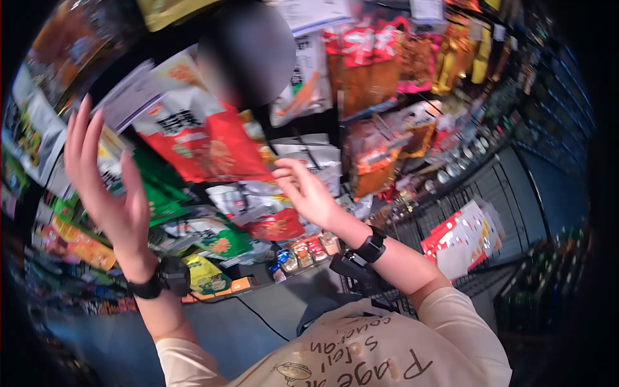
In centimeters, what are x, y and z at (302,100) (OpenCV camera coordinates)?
(0.5, -16.8, 37.3)

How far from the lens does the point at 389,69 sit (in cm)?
33.5

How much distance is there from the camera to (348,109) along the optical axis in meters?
0.383

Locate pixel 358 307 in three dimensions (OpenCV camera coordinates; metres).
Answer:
(0.145, 0.304, 0.404)

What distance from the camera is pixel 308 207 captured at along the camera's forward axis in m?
0.282

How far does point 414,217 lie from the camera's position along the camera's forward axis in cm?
110.0

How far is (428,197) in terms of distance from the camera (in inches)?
43.28

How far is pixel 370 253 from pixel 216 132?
27.5 centimetres

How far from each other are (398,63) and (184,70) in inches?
15.79

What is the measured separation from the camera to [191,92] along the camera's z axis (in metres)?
0.177

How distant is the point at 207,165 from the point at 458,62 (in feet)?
2.218

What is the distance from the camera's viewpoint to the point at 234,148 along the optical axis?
26.3 cm

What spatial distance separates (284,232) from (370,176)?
30.9 centimetres

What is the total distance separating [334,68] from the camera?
36.2cm

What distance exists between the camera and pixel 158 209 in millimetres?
307

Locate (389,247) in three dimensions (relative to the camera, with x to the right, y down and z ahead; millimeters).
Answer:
(135, 95, 266)

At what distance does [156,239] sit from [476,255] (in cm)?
115.2
